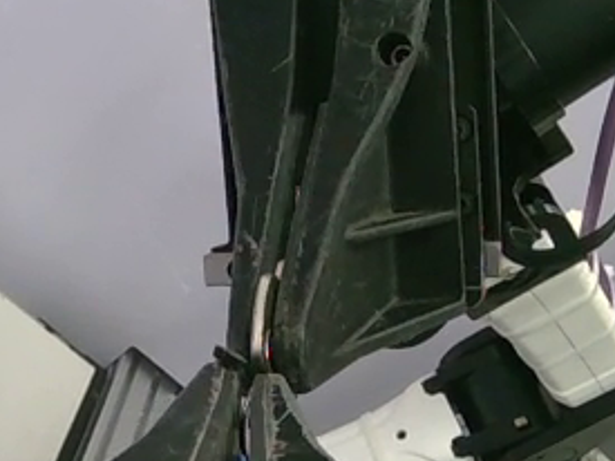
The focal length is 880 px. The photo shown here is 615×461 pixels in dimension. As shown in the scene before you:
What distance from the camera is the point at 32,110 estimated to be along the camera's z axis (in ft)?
2.574

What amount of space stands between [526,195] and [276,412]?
0.255 metres

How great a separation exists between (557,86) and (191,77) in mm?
507

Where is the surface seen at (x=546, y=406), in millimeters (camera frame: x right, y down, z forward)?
(146, 108, 539)

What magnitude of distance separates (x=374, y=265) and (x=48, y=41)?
0.624 metres

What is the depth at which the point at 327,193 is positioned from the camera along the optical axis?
0.175m

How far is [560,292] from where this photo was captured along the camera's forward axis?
0.440 metres

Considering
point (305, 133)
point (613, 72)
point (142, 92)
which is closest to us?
point (305, 133)

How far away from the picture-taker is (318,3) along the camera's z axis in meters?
0.211

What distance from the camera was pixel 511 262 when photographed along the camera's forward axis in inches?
13.67

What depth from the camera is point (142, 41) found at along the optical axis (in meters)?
0.752

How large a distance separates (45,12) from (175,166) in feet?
0.562

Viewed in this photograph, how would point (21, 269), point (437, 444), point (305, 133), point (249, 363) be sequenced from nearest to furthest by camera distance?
point (249, 363), point (305, 133), point (437, 444), point (21, 269)

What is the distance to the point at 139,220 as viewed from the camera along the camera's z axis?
2.721ft

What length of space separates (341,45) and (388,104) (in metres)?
0.020

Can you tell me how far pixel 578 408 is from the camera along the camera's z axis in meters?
0.528

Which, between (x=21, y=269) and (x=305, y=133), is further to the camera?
(x=21, y=269)

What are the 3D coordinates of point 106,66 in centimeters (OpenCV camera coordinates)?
(-17.4, -14.1, 76.3)

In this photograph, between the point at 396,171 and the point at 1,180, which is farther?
the point at 1,180

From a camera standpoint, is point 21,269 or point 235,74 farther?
point 21,269

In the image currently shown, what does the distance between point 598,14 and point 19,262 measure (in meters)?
0.690

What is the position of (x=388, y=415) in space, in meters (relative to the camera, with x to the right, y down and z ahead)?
(0.054, 0.124, 0.586)

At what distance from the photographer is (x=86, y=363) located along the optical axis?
2.792 feet
